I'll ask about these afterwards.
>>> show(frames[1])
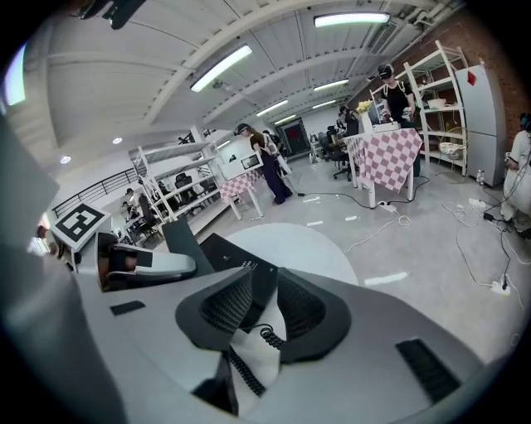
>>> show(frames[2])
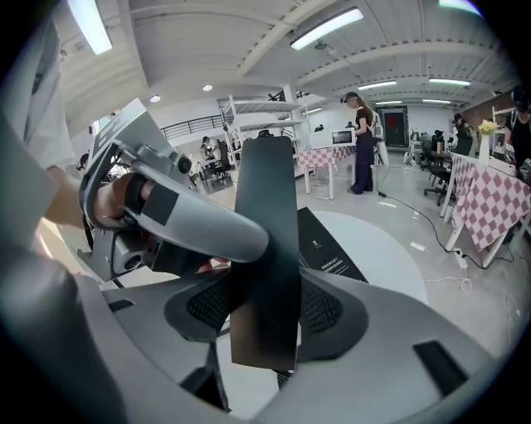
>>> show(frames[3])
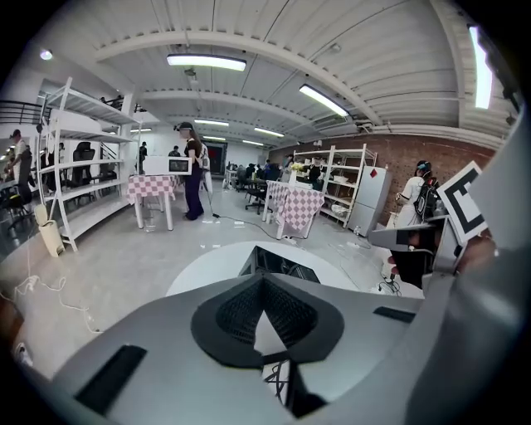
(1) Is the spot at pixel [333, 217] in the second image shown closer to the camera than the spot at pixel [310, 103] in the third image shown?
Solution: Yes
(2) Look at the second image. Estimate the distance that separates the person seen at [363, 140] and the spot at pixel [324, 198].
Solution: ~105 cm
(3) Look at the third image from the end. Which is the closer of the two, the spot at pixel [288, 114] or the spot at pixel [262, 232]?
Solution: The spot at pixel [262, 232]
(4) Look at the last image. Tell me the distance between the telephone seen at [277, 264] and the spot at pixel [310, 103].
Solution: ~378 cm
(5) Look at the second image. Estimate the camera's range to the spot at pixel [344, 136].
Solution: ~137 cm
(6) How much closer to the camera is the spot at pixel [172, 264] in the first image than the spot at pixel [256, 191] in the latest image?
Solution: 267 cm
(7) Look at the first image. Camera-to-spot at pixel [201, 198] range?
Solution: ~246 cm
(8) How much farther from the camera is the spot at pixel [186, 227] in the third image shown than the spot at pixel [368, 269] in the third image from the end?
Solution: 103 cm
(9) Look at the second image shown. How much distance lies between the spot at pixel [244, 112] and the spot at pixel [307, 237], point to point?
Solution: ~311 cm
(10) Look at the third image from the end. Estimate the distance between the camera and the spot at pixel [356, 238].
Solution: ~97 cm
